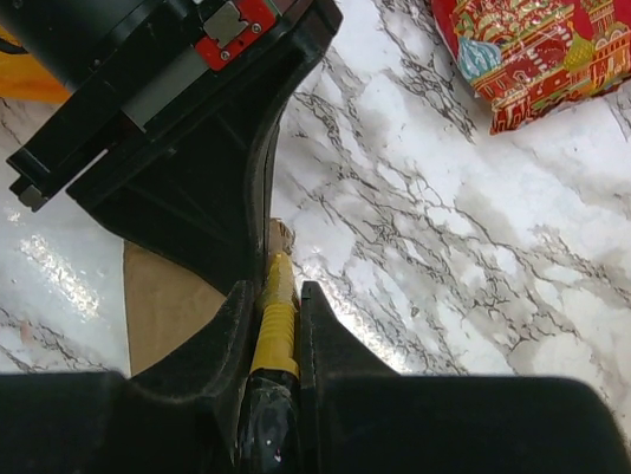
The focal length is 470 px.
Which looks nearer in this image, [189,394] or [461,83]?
[189,394]

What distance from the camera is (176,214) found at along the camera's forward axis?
16.4 cm

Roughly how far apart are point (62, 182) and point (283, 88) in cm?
7.5

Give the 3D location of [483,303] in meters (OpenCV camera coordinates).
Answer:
(0.111, 0.044, 0.310)

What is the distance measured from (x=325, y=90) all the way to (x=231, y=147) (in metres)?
0.162

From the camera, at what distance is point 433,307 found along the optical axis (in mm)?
303

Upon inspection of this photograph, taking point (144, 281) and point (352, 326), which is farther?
point (352, 326)

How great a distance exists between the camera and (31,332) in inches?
10.04

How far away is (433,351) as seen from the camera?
0.303 m

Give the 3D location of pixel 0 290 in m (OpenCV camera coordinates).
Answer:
(-0.177, 0.030, 0.252)

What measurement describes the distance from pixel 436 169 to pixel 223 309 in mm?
221

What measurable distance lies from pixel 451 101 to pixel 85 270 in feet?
0.824

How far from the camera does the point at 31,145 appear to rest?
0.127 metres

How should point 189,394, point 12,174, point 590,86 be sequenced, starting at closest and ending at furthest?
point 189,394 → point 12,174 → point 590,86

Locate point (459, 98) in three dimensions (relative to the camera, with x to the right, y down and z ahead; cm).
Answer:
(9.5, -9.1, 30.8)

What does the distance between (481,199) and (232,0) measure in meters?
0.249

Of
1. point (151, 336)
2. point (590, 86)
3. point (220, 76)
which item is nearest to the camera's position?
point (220, 76)

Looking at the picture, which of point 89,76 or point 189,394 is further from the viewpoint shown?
point 89,76

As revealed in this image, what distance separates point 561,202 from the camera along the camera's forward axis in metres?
0.323

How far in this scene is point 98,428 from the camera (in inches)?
1.34

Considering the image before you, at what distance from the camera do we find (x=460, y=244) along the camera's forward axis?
30.7 centimetres

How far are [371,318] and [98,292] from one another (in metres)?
0.164

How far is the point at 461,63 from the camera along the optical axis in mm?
288
